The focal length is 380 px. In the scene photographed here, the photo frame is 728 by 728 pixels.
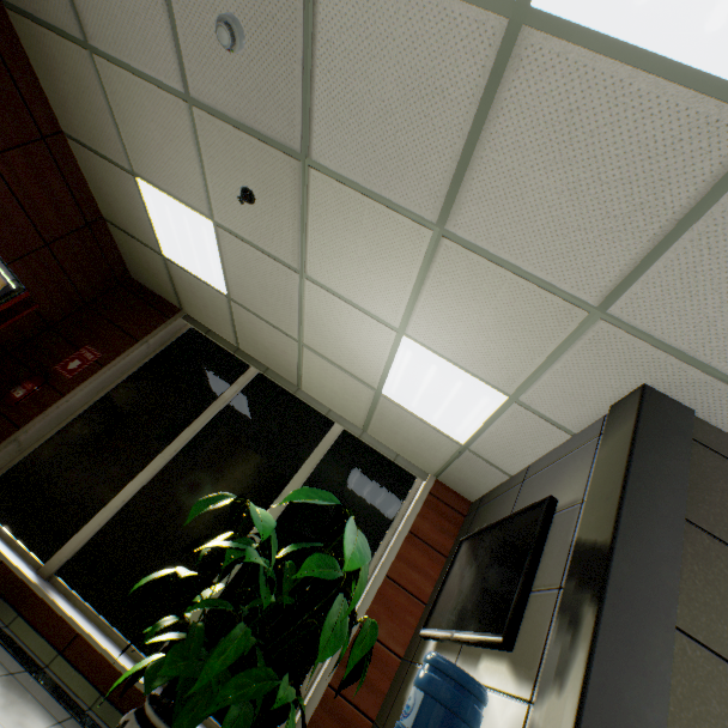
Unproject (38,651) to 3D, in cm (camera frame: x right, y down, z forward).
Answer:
(-269, 238, 322)

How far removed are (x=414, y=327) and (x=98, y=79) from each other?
3192 millimetres

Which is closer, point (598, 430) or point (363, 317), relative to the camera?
point (598, 430)

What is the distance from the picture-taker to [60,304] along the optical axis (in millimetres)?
4839

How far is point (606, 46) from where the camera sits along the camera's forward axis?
4.58 ft

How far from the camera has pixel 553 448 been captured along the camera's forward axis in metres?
3.04

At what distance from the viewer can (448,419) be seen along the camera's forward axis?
357 cm

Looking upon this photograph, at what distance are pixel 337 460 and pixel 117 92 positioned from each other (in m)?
4.04

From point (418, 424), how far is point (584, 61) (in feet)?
10.0

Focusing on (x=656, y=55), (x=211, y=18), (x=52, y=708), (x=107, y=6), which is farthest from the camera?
(x=52, y=708)

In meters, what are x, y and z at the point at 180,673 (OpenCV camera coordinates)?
(-1.17, 1.97, 2.47)

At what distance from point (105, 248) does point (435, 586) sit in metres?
5.60

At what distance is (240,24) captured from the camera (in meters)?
2.09

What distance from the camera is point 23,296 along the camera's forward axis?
3610 millimetres

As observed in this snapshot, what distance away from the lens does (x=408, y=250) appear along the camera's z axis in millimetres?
2504

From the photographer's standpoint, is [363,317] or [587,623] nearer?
[587,623]

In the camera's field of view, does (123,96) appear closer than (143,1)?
No

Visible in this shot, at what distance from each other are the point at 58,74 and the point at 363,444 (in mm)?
4631

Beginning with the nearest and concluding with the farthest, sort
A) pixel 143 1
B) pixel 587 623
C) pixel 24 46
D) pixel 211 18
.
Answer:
pixel 587 623 < pixel 211 18 < pixel 143 1 < pixel 24 46

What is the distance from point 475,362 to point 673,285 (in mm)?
1287

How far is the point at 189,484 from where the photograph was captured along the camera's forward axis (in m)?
4.29

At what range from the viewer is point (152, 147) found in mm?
3242

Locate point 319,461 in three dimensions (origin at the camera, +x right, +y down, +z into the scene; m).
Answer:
(-0.54, 1.17, 4.63)
